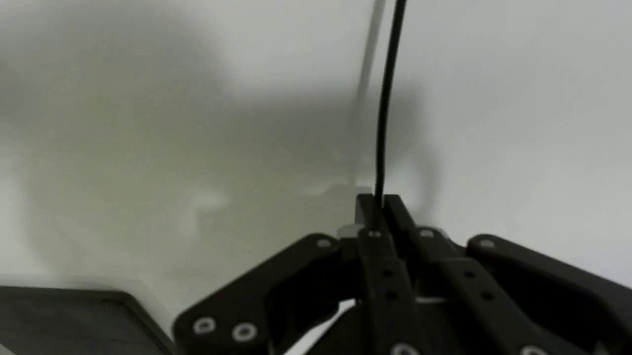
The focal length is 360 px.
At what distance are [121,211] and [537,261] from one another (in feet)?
0.861

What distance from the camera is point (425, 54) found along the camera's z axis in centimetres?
14.8

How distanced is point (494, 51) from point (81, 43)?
197mm

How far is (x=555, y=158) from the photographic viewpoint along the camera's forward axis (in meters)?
0.162

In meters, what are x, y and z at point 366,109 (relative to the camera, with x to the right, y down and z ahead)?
(0.023, -0.033, 0.170)

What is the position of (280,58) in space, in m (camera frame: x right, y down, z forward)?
(-0.017, -0.055, 0.166)

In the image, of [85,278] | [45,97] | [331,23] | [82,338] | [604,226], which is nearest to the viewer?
[331,23]

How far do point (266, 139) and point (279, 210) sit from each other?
5.1cm

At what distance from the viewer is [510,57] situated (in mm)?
141

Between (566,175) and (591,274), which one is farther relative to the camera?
(566,175)

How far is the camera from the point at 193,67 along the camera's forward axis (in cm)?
17.9

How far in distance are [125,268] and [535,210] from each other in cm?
31.4

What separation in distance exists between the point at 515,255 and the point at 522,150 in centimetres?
6.9

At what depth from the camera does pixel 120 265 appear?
31.5 centimetres

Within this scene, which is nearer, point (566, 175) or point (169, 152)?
point (566, 175)

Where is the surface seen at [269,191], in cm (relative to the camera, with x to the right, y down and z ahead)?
(-2.8, 0.7, 21.8)

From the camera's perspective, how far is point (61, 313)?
0.379 metres

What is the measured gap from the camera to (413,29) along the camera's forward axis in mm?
143

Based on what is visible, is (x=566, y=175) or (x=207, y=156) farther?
(x=207, y=156)

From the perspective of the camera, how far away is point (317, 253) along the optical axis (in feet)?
0.373

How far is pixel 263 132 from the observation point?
19.3 centimetres

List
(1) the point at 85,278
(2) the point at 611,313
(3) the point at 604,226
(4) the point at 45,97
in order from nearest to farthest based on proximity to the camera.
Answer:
(2) the point at 611,313, (3) the point at 604,226, (4) the point at 45,97, (1) the point at 85,278

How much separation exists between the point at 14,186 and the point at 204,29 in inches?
8.91
